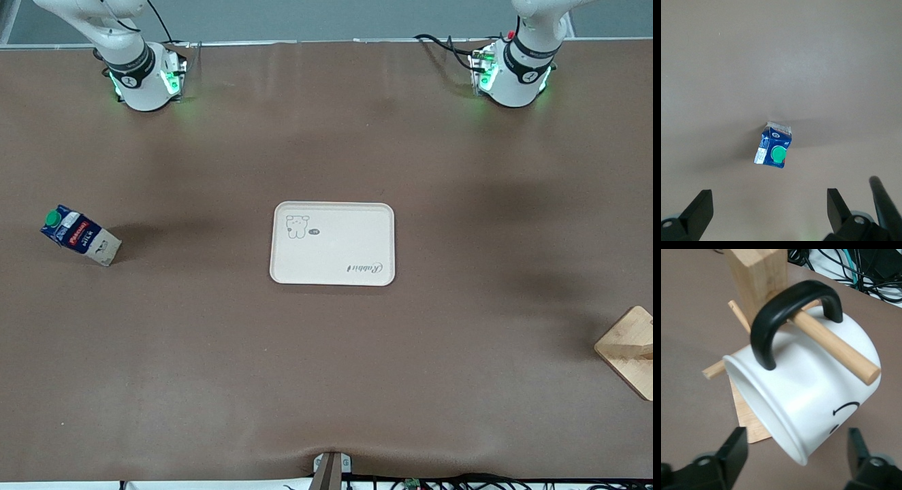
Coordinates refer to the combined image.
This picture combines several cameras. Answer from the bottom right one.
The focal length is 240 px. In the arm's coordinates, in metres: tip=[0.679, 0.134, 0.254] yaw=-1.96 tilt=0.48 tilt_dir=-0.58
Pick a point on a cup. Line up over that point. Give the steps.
Cup: at (809, 384)
Going straight down, the gripper lands at: (796, 445)
Gap right in the image ≈ 0.006 m
Gap up in the image ≈ 0.033 m
Image right, in the arm's axes = (cos(yaw), sin(yaw)) = (cos(-1.96), sin(-1.96)) = (-0.379, -0.925)
Image up, in the arm's axes = (-sin(yaw), cos(yaw)) = (0.925, -0.379)
Move = gap right * image right + gap up * image up = 0.006 * (-0.379, -0.925) + 0.033 * (0.925, -0.379) = (0.028, -0.018) m
New position = tip + move = (0.679, 0.134) + (0.028, -0.018) = (0.707, 0.116) m
Distance to move = sqrt(0.028^2 + (-0.018)^2) = 0.033 m
Lined up to begin with (within 0.02 m)? 0.033 >= 0.02, so no
